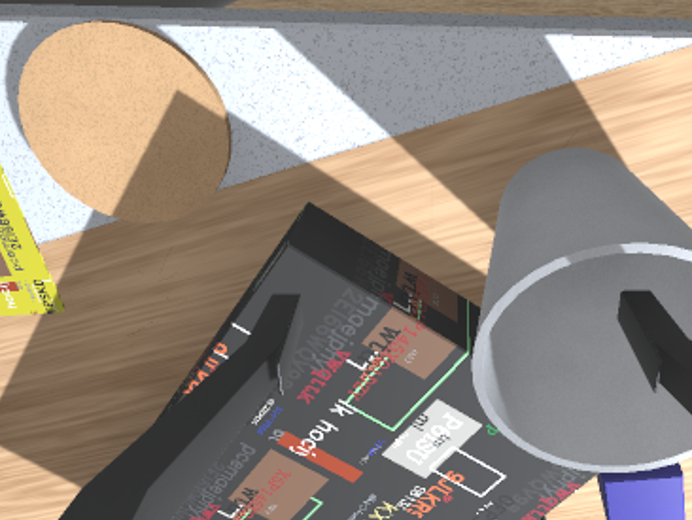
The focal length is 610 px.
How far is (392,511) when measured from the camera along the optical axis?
1.046 ft

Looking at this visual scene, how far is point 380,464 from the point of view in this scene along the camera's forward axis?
302 mm

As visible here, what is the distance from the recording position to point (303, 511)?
0.329 meters

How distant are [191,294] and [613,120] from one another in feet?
0.691

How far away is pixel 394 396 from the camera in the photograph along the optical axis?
0.277 meters

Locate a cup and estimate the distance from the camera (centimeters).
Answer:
(571,331), 24.0 centimeters

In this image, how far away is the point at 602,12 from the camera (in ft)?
2.982

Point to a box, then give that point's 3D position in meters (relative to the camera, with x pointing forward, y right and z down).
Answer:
(350, 456), at (0.302, 0.004, 0.090)

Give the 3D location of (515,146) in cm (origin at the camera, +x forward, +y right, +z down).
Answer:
(24.3, 7.0, -4.7)

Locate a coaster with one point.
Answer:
(125, 121)

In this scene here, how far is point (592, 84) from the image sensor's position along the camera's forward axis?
22.3cm

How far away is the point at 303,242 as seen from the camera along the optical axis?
24.9 cm

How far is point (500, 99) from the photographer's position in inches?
9.18

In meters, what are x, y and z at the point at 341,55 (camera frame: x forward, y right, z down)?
(0.235, -0.002, -0.081)

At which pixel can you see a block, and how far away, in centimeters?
[643,498], 28.9 centimeters
